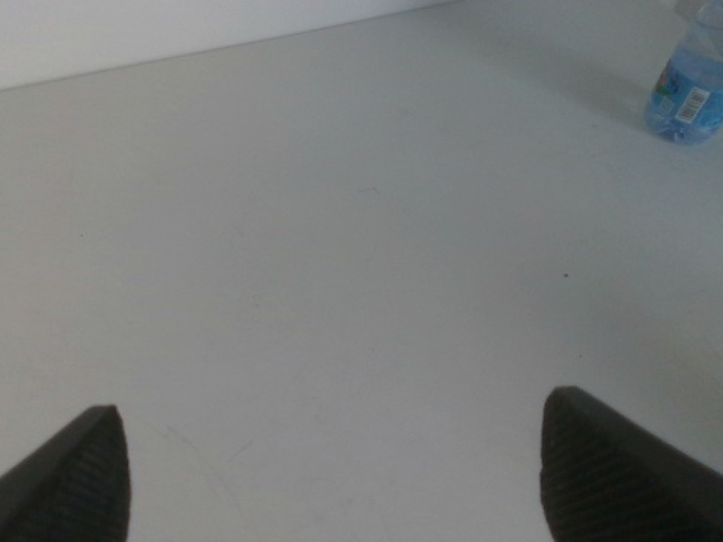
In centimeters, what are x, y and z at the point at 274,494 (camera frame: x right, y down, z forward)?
(-4.6, 12.0, 36.3)

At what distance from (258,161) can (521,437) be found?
284 mm

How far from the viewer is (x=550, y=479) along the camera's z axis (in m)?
0.118

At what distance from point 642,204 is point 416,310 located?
0.735 feet

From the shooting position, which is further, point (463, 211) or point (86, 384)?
point (463, 211)

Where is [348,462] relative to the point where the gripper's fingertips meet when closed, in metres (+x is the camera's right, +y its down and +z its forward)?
(-0.004, 0.076, 0.261)

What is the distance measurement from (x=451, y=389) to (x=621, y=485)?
1.085ft

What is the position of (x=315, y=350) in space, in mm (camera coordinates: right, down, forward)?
(-29, 50, 427)

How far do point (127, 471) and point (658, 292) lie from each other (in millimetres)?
459

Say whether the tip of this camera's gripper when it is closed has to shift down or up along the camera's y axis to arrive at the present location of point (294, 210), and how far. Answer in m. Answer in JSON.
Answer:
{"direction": "up", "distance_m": 0.077}

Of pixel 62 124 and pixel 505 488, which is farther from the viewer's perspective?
pixel 62 124

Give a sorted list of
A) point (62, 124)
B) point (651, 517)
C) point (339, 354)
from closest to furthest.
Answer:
point (651, 517)
point (339, 354)
point (62, 124)

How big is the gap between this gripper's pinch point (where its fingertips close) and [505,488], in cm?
29.2

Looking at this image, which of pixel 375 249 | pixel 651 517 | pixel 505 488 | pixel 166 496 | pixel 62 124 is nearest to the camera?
pixel 651 517

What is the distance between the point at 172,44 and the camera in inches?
23.42

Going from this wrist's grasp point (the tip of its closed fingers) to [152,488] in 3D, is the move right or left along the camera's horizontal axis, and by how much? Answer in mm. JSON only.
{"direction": "left", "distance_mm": 107}

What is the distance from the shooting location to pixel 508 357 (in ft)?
1.460

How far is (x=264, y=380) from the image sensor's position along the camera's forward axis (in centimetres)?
40.8

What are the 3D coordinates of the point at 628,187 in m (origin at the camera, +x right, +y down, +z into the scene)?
(0.216, -0.068, 0.569)

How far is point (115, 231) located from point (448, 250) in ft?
0.779

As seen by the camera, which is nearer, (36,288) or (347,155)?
(36,288)

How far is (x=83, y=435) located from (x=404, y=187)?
454mm

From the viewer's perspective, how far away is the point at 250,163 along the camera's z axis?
533 mm

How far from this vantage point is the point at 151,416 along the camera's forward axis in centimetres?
38.3

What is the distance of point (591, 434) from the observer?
4.05 inches

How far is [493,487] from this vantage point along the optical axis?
15.15 inches

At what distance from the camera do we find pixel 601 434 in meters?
0.100
